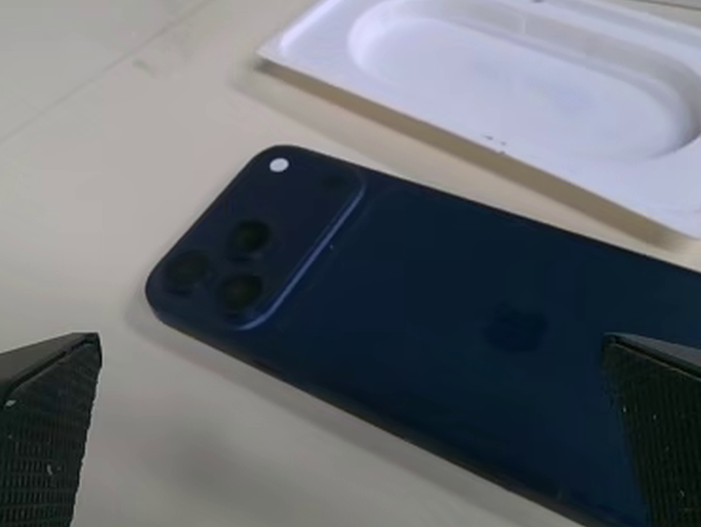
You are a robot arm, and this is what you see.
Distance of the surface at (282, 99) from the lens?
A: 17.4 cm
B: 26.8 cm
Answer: B
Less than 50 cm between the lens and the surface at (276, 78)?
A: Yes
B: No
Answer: A
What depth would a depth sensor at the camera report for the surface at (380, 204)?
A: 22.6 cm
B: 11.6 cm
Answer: A
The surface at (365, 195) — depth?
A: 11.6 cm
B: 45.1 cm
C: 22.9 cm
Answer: C
